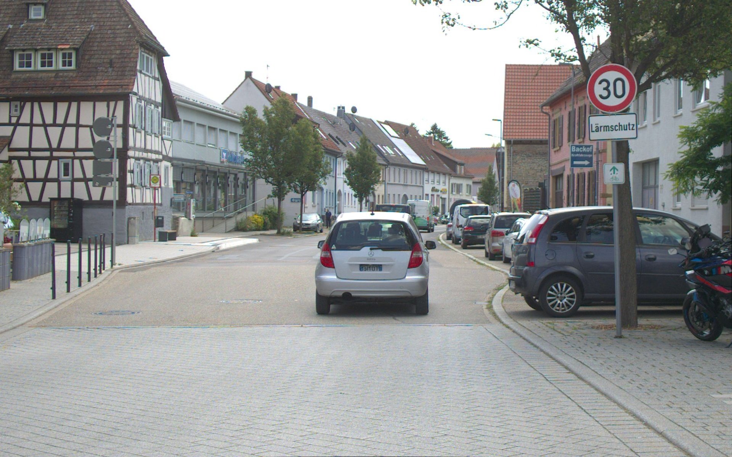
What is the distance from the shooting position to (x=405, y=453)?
847cm

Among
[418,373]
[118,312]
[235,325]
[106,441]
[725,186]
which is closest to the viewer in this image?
[106,441]

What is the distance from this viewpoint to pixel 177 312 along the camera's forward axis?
2061cm

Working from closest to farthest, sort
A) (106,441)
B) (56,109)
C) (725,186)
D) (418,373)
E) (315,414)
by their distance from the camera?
(106,441) < (315,414) < (418,373) < (725,186) < (56,109)

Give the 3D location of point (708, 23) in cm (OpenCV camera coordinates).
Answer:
(456, -264, 1727)

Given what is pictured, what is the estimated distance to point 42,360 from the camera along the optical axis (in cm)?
1440

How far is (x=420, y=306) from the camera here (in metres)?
19.7

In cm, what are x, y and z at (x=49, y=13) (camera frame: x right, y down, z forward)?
(-1454, -971, 6054)

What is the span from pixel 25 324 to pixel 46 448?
10365 mm

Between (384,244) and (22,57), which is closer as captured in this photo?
(384,244)

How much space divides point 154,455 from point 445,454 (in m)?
1.88

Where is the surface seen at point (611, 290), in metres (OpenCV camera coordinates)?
(3.62, 0.96, 19.09)

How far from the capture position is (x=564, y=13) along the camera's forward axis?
1726 centimetres

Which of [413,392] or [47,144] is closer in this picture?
[413,392]

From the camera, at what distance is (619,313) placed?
796 inches

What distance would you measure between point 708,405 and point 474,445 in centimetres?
262

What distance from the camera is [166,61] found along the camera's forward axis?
202ft

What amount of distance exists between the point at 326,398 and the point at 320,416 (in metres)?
1.14

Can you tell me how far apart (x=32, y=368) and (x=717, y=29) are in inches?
341

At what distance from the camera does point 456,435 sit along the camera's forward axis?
906 cm

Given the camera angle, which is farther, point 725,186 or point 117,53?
point 117,53

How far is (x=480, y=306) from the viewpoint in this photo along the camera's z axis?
73.0 feet

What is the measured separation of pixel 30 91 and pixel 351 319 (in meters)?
41.0
